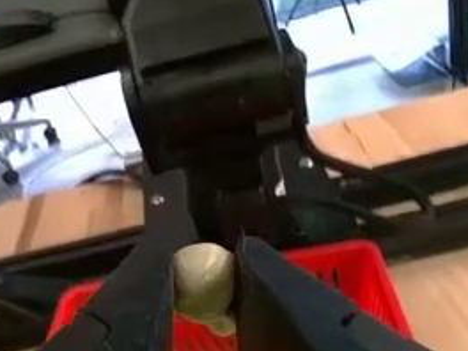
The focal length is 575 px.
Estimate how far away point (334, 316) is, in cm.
7.2
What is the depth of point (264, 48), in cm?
26.2
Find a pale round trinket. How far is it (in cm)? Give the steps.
Pixel: (199, 278)
Edges: (204, 243), (204, 323)
Span in the image = 323 - 243 = 80 px
Actual span ~ 1.4 cm
Depth = focal length * actual span / span in the image = 575 * 1.4 / 80 = 10.1 cm
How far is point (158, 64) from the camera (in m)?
0.261
